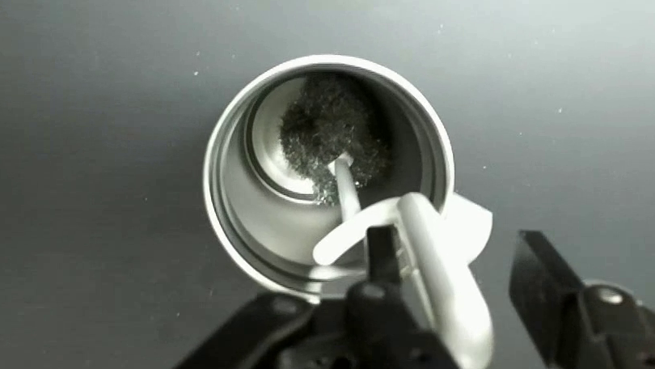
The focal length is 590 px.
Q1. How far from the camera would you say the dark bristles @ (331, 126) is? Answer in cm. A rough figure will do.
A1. approximately 42 cm

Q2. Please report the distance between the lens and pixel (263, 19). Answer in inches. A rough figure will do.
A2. approximately 17 in

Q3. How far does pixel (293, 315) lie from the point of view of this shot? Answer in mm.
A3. approximately 116 mm

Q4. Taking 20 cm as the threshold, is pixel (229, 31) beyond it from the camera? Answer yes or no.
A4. yes

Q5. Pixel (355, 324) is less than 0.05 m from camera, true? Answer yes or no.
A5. no

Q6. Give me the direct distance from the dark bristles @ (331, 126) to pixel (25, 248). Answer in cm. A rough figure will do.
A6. approximately 24 cm

